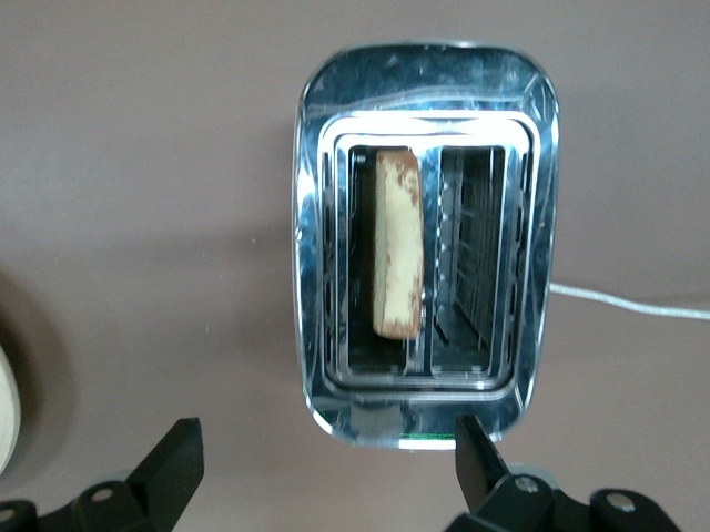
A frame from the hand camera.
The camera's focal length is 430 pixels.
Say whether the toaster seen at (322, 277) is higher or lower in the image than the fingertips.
In the image, the toaster seen at (322, 277) appears higher than the fingertips.
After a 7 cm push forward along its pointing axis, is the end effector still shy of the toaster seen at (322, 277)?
yes
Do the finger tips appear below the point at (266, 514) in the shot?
No.
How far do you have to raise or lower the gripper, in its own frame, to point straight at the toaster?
That's 4.3 cm up, gripper frame.
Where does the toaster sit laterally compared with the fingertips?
0.9 cm left, roughly.
